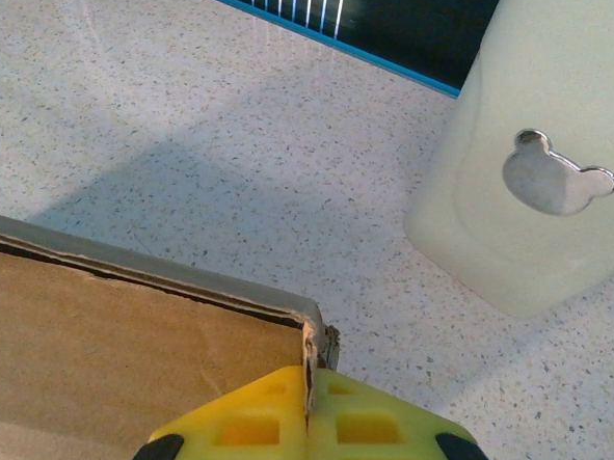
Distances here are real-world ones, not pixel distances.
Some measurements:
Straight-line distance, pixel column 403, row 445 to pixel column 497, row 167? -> 18.3 centimetres
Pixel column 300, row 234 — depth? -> 30.5 centimetres
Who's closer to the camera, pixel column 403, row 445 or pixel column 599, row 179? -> Pixel column 403, row 445
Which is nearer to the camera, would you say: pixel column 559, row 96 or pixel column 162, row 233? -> Pixel column 559, row 96
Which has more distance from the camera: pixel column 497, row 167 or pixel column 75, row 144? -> Pixel column 75, row 144
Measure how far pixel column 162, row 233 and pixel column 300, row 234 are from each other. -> 10.2 centimetres
